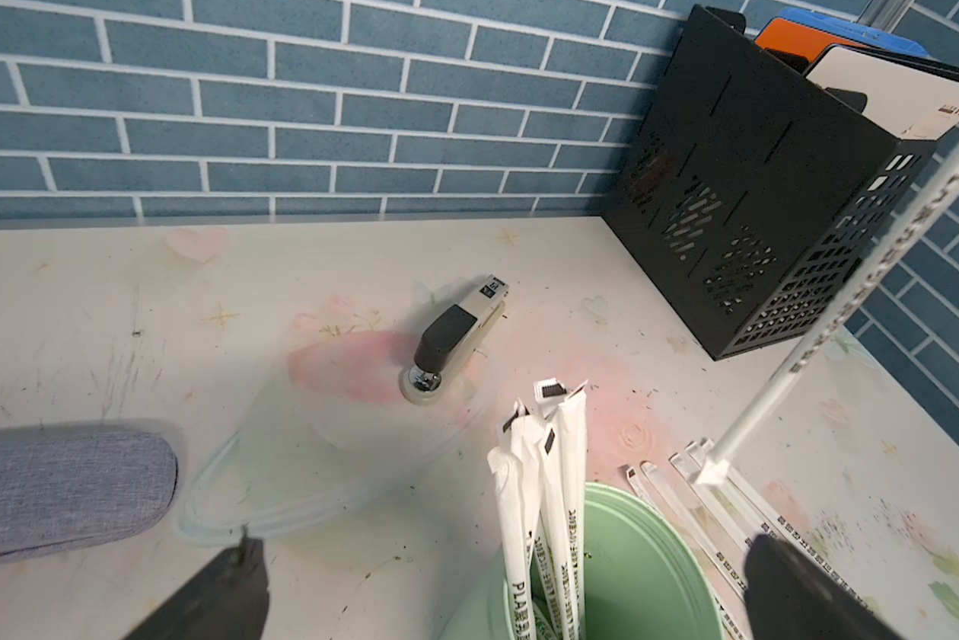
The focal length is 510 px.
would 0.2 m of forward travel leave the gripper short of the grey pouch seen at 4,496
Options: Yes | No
No
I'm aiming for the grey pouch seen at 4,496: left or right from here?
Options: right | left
left
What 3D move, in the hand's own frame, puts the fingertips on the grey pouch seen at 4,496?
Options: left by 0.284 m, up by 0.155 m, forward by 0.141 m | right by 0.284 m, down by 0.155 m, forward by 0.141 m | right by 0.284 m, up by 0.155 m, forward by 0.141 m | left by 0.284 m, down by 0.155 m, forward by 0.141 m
left by 0.284 m, down by 0.155 m, forward by 0.141 m
